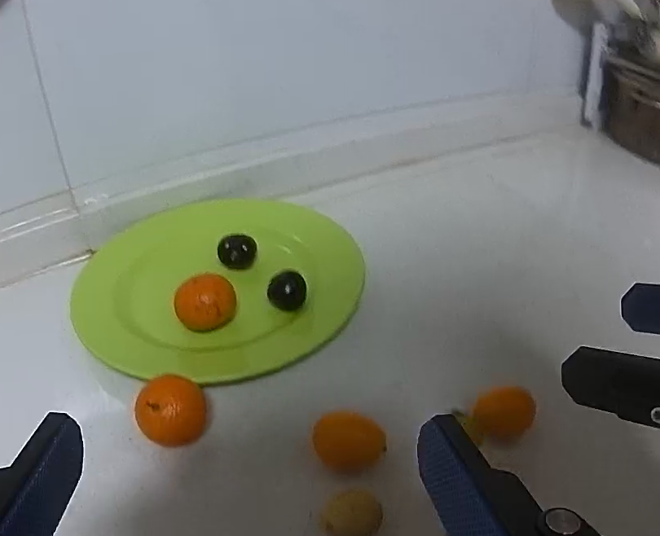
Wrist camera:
> I want the one farther from the camera, the spot at pixel (324, 222) or the spot at pixel (9, 494).
a. the spot at pixel (9, 494)
b. the spot at pixel (324, 222)
b. the spot at pixel (324, 222)
> Tell me which of the spot at pixel (139, 197) and the spot at pixel (396, 165) sits nearer to the lens.
a. the spot at pixel (396, 165)
b. the spot at pixel (139, 197)
b. the spot at pixel (139, 197)
> Estimate the true distance between the spot at pixel (191, 358) and the spot at pixel (396, 165).
a. 1.7 inches
b. 13.4 inches
c. 6.7 inches
d. 3.3 inches
b. 13.4 inches
> I'd like the distance from the camera to the spot at pixel (191, 358).
a. 16.5 inches
b. 11.7 inches
c. 8.3 inches
d. 5.9 inches
b. 11.7 inches
> Camera-wise, the spot at pixel (16, 415) or the spot at pixel (249, 34), which is closer?
a. the spot at pixel (249, 34)
b. the spot at pixel (16, 415)
b. the spot at pixel (16, 415)
> Find the distance between the spot at pixel (139, 197) and the spot at pixel (16, 415).
a. 4.3 inches
b. 2.1 inches
c. 8.8 inches
c. 8.8 inches
> Find the distance between the spot at pixel (324, 222) and the spot at pixel (249, 34).
a. 11.9 inches
b. 7.1 inches
b. 7.1 inches
